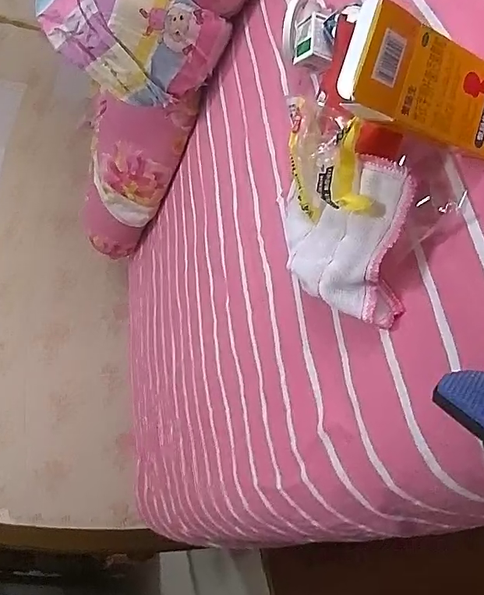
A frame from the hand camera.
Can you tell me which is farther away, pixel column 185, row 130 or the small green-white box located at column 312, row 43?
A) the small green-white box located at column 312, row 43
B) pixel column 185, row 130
B) pixel column 185, row 130
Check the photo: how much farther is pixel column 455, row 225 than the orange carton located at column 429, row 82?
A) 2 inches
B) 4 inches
B) 4 inches
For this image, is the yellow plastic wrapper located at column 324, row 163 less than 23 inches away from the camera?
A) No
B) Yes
B) Yes
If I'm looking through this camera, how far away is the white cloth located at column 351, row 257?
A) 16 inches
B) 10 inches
A) 16 inches
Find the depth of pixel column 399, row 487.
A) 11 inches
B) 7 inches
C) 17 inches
C) 17 inches
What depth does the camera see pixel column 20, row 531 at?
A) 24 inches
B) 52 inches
B) 52 inches
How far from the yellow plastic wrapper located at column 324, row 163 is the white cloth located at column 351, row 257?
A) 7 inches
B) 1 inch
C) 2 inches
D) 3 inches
D) 3 inches
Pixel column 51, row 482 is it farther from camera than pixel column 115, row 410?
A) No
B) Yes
A) No
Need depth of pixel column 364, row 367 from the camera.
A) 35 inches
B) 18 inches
B) 18 inches
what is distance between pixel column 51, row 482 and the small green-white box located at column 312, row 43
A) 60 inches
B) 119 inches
A) 60 inches
